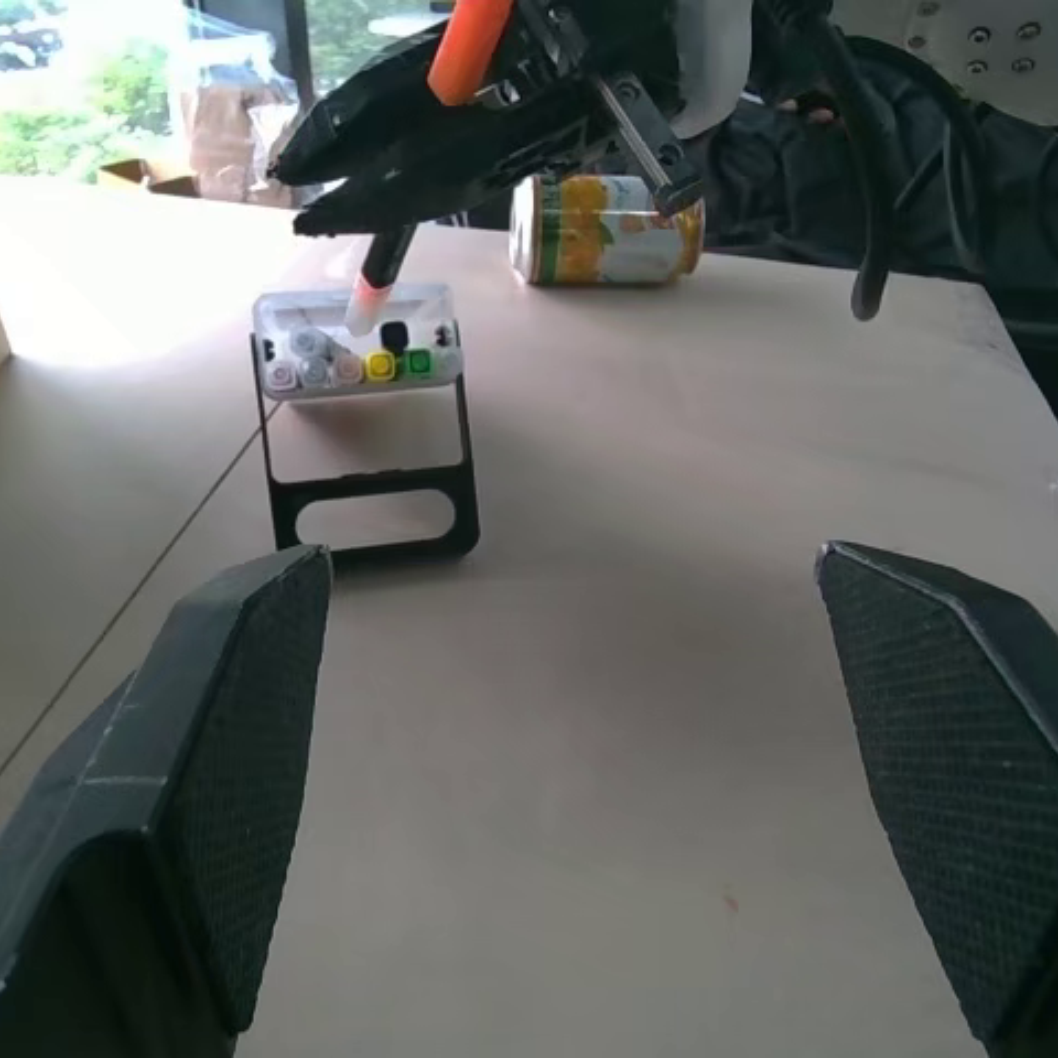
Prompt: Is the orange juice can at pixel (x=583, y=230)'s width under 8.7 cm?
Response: yes

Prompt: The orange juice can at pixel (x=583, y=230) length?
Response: approximately 108 mm

